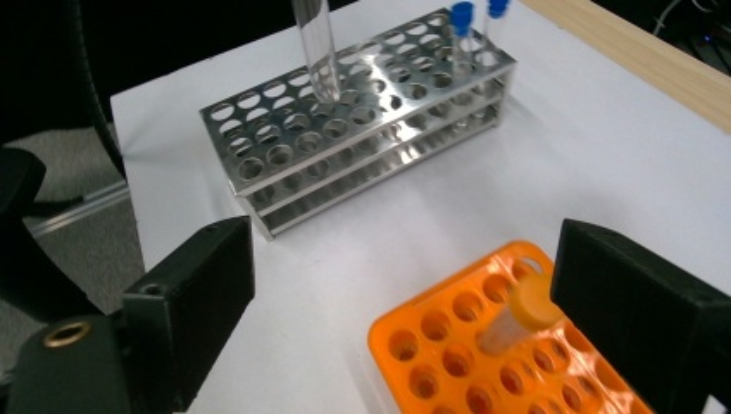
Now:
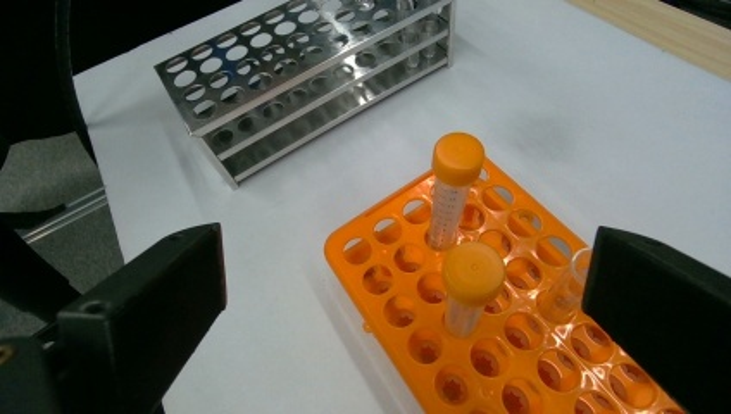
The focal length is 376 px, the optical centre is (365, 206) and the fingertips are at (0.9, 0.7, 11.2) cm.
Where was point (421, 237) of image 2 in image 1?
[472, 337]
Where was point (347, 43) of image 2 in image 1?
[400, 108]
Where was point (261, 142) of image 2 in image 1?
[302, 198]
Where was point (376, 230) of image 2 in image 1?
[424, 322]
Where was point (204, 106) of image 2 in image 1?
[250, 163]
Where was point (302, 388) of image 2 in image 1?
out of view
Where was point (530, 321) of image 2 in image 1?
out of view
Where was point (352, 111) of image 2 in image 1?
[396, 168]
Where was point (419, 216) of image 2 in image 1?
[470, 313]
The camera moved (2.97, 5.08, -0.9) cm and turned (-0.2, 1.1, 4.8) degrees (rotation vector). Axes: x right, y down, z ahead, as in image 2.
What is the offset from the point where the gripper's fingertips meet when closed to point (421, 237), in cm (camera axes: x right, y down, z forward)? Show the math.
In image 1: (472, 337)
Lens distortion: small
Without the rotation = (472, 337) rotated by (0.2, -1.1, -4.8) degrees = (475, 326)
Parallax in y = 326 - 237 = 89 px
Pixels from centre = 326 - 206 = 120 px
Depth = (focal length · move down - pixels from centre · move ahead) / parallax = (376 · 5.08 - 120 · (-0.9)) / 89 = (1910.08 - (-108)) / 89 = 2018.08 / 89 = 22.7 cm
Right of the camera = (x - centre x) · depth / focal length = (421 - 365) · 22.7 / 376 = 3.4 cm
Down from the camera = (y - centre y) · depth / focal length = (237 - 206) · 22.7 / 376 = 1.9 cm
From the fingertips = (right, down, depth) - fingertips = (3.4, 1.9, 22.7) - (0.9, 0.7, 11.2) = (2.5, 1.2, 11.5) cm
If I closed now, would that point be between the fingertips? no
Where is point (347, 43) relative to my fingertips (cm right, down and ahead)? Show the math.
In image 1: (400, 108)
Lens distortion: small
Without the rotation = (400, 108) rotated by (0.2, -1.1, -4.8) degrees = (384, 104)
Parallax in y = 104 - 43 = 61 px
Pixels from centre = 104 - 206 = -102 px
Depth = (focal length · move down - pixels from centre · move ahead) / parallax = (376 · 5.08 - (-102) · (-0.9)) / 61 = (1910.08 - 91.8) / 61 = 1818.28 / 61 = 29.8 cm
Right of the camera = (x - centre x) · depth / focal length = (347 - 365) · 29.8 / 376 = -1.4 cm
Down from the camera = (y - centre y) · depth / focal length = (43 - 206) · 29.8 / 376 = -12.9 cm
From the fingertips = (right, down, depth) - fingertips = (-1.4, -12.9, 29.8) - (0.9, 0.7, 11.2) = (-2.3, -13.6, 18.6) cm
If I closed now, would that point be between the fingertips? no
